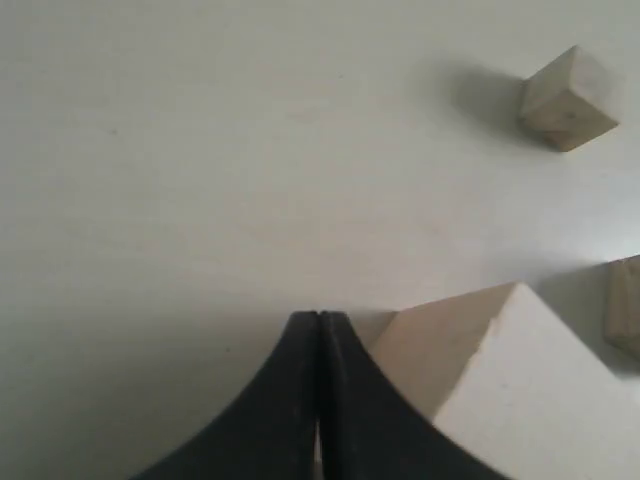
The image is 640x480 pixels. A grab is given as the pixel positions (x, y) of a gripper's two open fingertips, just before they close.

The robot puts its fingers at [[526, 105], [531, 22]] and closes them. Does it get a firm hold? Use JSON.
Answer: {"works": false, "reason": "finger_hits_object"}

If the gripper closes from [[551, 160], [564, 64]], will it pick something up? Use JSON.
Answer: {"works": true}

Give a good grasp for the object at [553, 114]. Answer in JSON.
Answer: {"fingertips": [[506, 86], [602, 148]]}

